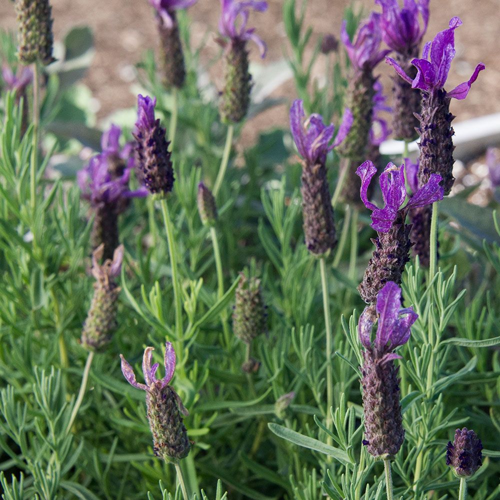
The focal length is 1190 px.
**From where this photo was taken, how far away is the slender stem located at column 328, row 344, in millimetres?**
Approximately 361 mm

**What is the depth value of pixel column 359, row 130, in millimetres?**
Approximately 413 mm

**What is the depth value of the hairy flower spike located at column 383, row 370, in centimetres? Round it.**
Approximately 29 cm

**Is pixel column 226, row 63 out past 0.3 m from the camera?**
Yes

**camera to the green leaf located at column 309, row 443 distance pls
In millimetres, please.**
Approximately 319 mm

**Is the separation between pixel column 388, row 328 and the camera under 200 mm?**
No

